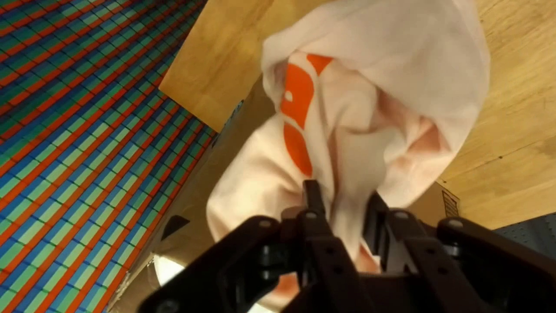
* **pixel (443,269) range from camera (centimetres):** 8.9
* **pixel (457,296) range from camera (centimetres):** 7.6
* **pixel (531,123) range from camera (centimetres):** 41.8
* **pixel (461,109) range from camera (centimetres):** 16.4
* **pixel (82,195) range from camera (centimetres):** 65.6
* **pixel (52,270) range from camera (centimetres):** 58.0
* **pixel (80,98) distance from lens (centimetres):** 73.0
